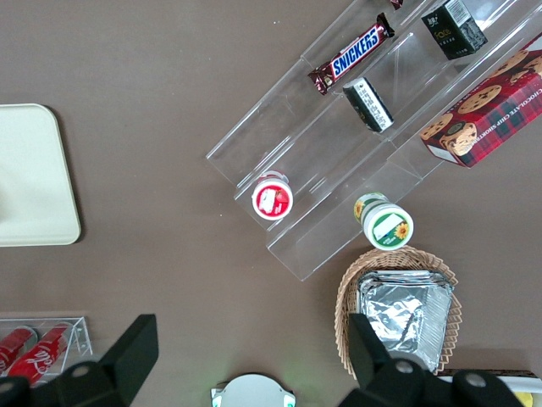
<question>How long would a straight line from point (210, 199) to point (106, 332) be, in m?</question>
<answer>0.364 m</answer>
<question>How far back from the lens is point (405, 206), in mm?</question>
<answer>600 mm</answer>
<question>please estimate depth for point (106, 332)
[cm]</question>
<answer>68.7 cm</answer>
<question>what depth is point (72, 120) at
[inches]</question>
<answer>22.0 in</answer>
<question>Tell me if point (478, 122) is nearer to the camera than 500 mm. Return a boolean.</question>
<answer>True</answer>
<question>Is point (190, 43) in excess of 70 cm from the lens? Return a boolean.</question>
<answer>False</answer>
